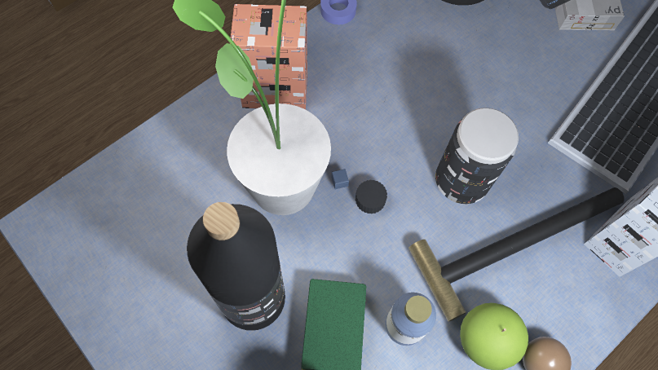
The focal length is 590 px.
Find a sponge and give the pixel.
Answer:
[334,328]

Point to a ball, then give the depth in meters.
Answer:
[547, 360], 0.724 meters

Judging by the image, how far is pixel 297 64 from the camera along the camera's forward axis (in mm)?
804

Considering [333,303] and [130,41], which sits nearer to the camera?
[333,303]

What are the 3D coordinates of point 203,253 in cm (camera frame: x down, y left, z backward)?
(6.4, 11.7, -55.0)

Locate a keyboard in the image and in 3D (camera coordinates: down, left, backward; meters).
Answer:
(629, 102), at (-0.127, -0.459, -0.917)

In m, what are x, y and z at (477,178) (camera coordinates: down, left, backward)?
(-0.008, -0.192, -0.774)

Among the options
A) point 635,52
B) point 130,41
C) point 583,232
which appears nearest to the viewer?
point 583,232

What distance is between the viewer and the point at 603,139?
2.919ft

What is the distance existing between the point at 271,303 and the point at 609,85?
627 mm

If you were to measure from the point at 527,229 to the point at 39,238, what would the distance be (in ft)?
2.230

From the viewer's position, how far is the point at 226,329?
78.1 centimetres

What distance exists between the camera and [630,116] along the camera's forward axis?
907 mm

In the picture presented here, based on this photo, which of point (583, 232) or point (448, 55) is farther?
point (448, 55)

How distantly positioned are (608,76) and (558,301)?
373mm

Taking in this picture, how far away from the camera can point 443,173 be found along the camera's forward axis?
0.827m

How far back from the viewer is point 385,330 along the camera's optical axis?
0.787m

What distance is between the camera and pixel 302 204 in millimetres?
818

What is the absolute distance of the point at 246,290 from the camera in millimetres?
585

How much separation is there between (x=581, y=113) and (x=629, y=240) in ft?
0.765
